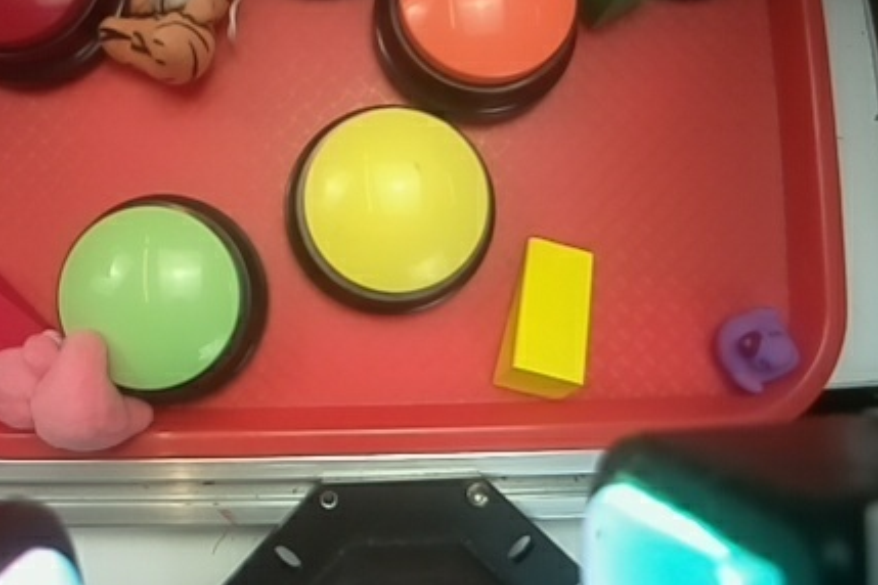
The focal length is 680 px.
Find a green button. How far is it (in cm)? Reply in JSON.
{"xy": [158, 293], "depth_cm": 25.5}
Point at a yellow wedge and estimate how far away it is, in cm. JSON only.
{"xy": [549, 318], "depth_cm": 27.8}
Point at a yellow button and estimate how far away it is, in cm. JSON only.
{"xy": [391, 205], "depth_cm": 25.9}
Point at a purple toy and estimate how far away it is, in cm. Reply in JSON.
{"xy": [756, 350], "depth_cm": 27.9}
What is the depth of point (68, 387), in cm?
24.4
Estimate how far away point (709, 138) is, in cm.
29.8
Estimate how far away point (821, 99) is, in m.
0.285
